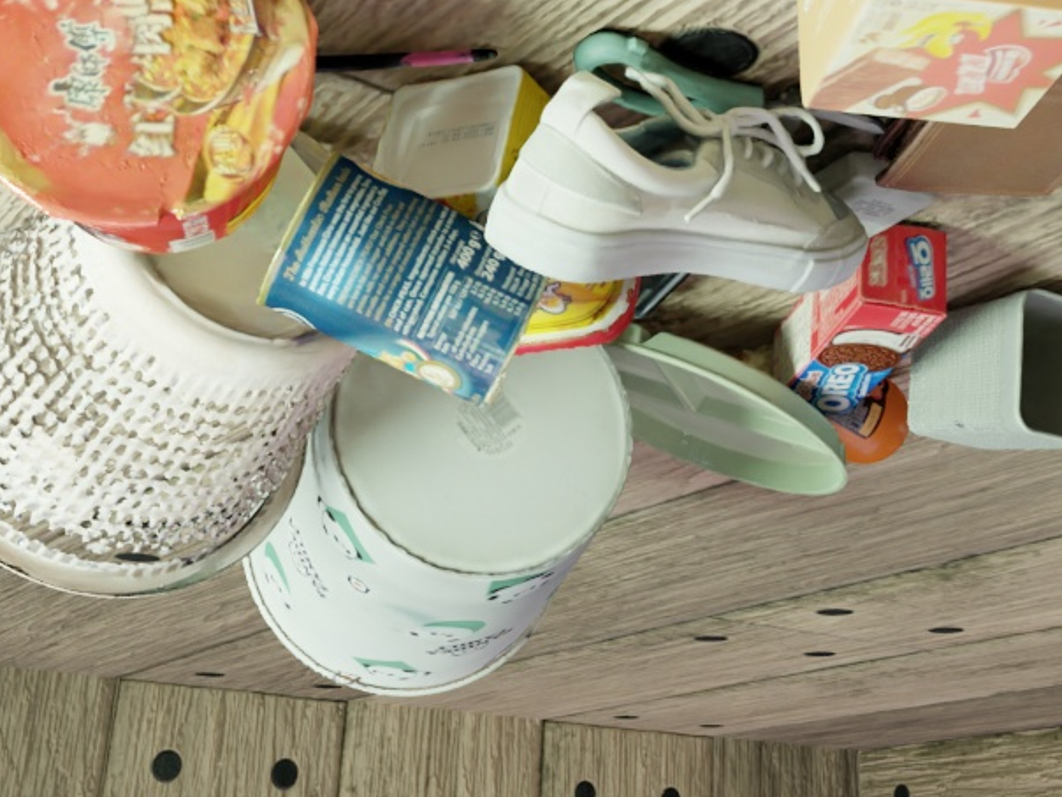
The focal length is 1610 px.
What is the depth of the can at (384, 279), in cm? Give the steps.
Edge pixels: (291, 220), (522, 333)
True size ≈ 11.4 cm
Size in the image = √((522 - 291)² + (333 - 220)²) = 257 px
Depth = focal length · true size / size in the image = 1610 · 11.4 / 257 = 71.4 cm
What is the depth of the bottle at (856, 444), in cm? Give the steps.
Edge pixels: (767, 345), (887, 459)
True size ≈ 11.8 cm
Size in the image = √((887 - 767)² + (459 - 345)²) = 166 px
Depth = focal length · true size / size in the image = 1610 · 11.8 / 166 = 114.4 cm
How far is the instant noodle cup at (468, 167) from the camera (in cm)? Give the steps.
Edge pixels: (407, 85), (614, 340)
True size ≈ 16.3 cm
Size in the image = √((614 - 407)² + (340 - 85)²) = 328 px
Depth = focal length · true size / size in the image = 1610 · 16.3 / 328 = 80.0 cm
